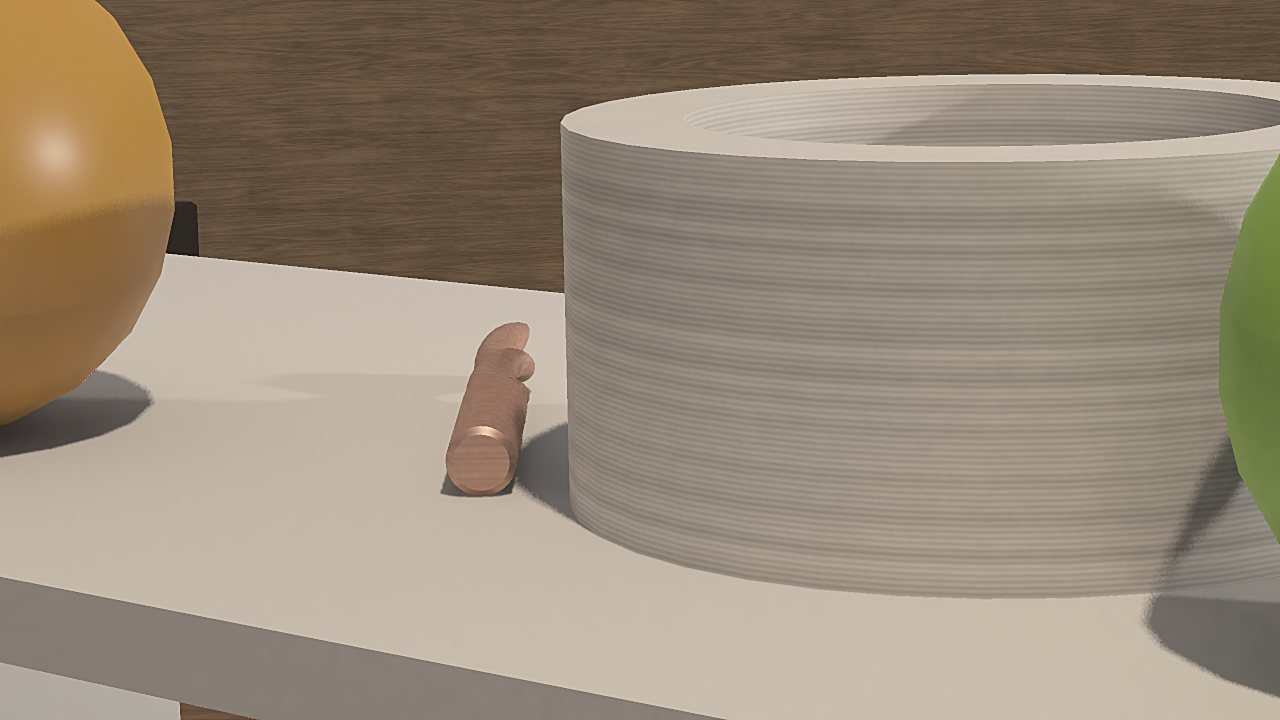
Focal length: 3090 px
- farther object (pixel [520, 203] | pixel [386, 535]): Pixel [520, 203].
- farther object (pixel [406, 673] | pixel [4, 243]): Pixel [4, 243].
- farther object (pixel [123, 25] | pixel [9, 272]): Pixel [123, 25].
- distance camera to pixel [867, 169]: 13.1 inches.
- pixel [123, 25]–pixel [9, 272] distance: 139.2 inches.
